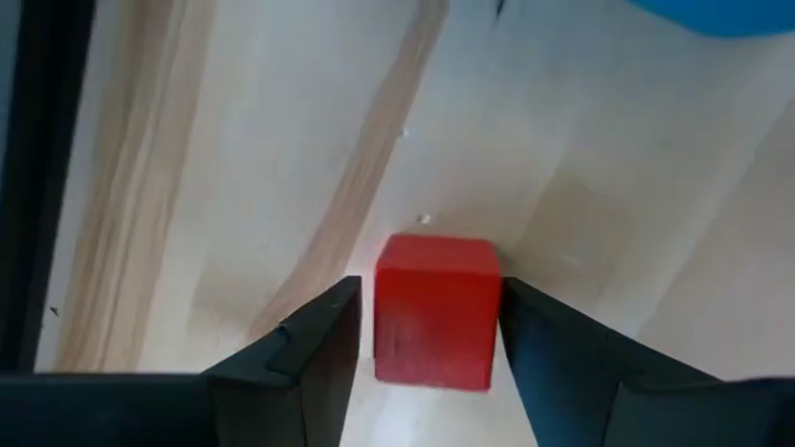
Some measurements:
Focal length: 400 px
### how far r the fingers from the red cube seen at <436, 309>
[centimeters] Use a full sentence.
The red cube seen at <436, 309> sits 1.7 cm from the gripper's fingertips.

